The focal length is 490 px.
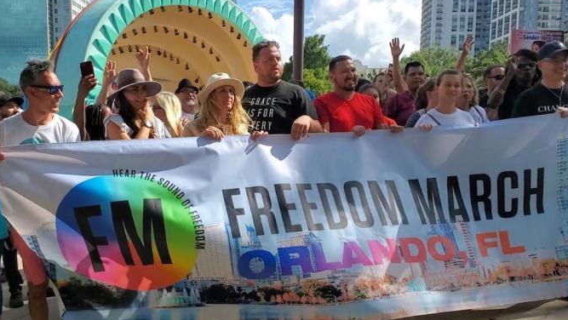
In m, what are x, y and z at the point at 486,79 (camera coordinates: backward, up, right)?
(-5.52, 0.91, 2.28)

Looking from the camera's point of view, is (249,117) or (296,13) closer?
(249,117)

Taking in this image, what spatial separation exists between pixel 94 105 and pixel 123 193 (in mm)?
1557

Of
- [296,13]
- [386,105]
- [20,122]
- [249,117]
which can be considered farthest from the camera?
[296,13]

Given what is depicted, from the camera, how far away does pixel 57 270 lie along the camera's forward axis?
2.69 meters

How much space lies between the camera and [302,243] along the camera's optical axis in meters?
2.94

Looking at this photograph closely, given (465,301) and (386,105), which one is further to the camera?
(386,105)

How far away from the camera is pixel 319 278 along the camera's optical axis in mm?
2892

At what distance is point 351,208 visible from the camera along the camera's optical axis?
310 cm

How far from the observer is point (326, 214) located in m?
3.05

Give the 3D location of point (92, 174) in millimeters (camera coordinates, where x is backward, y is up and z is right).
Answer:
(-2816, -81, -1106)

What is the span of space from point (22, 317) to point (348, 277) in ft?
8.42

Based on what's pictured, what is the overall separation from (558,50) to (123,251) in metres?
3.49

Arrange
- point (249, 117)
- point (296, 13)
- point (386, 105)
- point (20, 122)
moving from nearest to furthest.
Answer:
point (20, 122) → point (249, 117) → point (386, 105) → point (296, 13)

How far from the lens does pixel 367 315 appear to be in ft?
9.57

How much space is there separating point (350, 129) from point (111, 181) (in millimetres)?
1830

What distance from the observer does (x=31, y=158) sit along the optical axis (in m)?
2.76

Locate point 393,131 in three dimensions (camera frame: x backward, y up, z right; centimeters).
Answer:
(-330, 19, 74)

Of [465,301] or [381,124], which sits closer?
[465,301]

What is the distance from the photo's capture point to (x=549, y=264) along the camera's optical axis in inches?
130

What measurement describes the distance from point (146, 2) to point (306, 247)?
8.06m

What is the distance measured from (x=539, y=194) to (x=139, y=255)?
8.83 ft

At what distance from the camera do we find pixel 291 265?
9.48 ft
